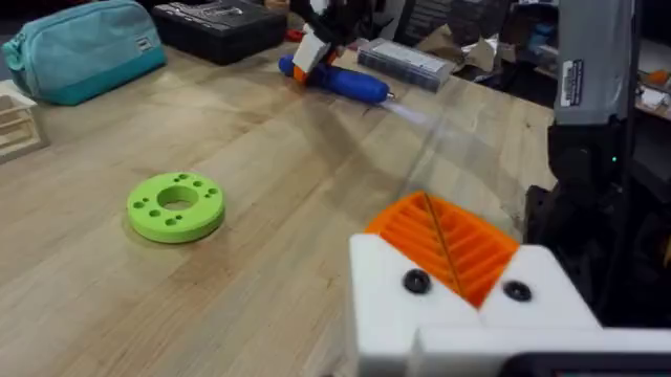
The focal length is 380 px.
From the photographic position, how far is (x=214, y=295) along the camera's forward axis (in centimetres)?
31.9

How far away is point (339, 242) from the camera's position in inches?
15.56

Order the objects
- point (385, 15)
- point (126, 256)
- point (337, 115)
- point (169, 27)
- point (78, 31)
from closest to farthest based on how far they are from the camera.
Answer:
point (126, 256) < point (78, 31) < point (337, 115) < point (169, 27) < point (385, 15)

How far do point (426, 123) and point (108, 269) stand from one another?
0.527 m

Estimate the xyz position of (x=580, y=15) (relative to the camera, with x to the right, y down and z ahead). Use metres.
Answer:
(0.220, -0.157, 0.339)

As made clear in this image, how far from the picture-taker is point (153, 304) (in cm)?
30.2

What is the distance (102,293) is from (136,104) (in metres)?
0.324

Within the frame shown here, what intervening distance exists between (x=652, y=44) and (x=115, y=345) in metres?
2.610

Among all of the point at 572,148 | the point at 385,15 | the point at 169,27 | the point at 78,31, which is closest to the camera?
the point at 572,148

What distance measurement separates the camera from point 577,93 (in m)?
0.357

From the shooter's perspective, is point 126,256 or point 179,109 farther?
point 179,109

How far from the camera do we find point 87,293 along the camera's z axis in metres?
0.298

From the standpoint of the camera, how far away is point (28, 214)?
348mm

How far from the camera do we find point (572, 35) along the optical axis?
347 mm

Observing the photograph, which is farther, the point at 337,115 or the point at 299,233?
the point at 337,115

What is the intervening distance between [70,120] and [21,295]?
10.50 inches

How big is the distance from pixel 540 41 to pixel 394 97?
1.455 m

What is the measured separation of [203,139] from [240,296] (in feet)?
0.821

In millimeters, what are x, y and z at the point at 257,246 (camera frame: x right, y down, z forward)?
(-73, 53, 370)

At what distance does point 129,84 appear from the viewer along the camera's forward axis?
573 millimetres

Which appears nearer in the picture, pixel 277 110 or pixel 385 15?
pixel 277 110

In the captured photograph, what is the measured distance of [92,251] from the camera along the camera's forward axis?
12.98 inches

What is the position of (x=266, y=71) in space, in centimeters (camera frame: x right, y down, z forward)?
(-12.2, -22.4, 70.7)
